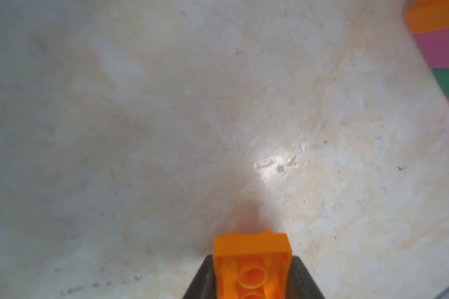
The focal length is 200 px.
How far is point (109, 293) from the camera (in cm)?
9.3
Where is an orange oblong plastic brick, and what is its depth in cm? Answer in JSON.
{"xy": [250, 259], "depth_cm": 7.7}
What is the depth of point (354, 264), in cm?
12.5
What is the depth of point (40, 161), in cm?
7.0
